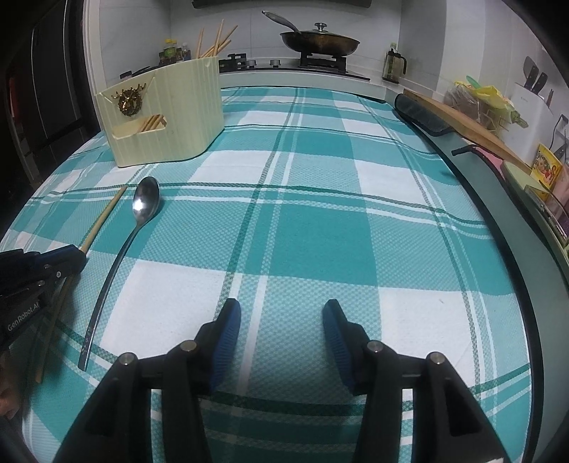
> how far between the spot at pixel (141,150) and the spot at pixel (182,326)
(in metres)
0.24
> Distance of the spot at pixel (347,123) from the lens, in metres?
0.33
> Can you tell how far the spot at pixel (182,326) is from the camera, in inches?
5
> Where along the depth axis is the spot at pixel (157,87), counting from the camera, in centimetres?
16
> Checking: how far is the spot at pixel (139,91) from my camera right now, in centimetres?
16
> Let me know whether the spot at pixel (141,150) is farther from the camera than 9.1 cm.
Yes
